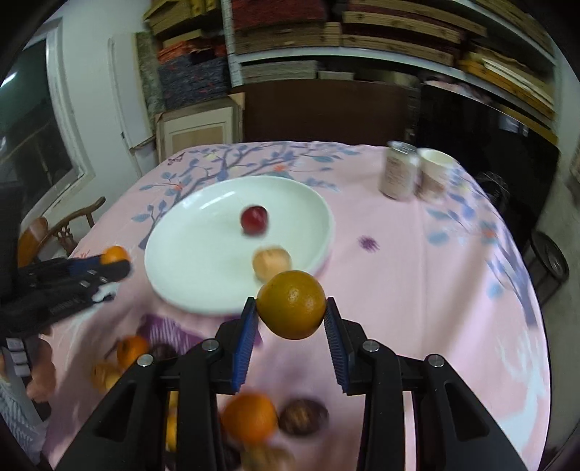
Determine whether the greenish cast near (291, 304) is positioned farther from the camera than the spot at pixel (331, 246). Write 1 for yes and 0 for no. 0
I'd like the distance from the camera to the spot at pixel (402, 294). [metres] 0.23 metres
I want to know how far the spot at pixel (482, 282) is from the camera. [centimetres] 20 centimetres
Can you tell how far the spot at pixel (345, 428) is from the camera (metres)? 0.14 metres
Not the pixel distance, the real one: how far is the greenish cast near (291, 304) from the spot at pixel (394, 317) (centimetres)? 16 centimetres
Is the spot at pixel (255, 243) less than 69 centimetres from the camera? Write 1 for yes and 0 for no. 1
